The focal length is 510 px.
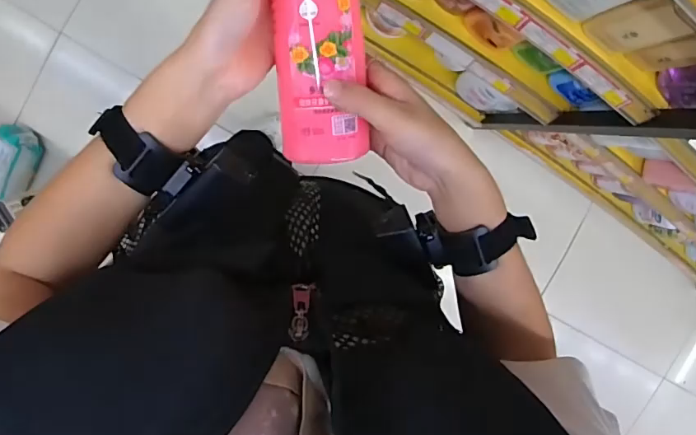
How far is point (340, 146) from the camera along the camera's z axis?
32.3 cm

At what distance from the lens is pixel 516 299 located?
352 mm

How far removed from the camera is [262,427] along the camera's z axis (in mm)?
186

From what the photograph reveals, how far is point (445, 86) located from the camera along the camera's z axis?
1.158 meters

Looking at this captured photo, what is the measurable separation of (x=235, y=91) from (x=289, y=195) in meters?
0.134

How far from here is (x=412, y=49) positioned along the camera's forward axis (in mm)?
1103

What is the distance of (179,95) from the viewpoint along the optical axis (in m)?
0.285

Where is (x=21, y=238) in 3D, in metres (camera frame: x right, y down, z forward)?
(-0.208, 0.021, 0.280)

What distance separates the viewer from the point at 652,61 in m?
0.514

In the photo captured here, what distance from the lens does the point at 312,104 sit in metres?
0.310

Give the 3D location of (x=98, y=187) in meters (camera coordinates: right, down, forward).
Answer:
(-0.154, -0.015, 0.288)

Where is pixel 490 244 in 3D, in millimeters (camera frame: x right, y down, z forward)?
(98, 20, 342)

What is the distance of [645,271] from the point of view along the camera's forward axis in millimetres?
1417
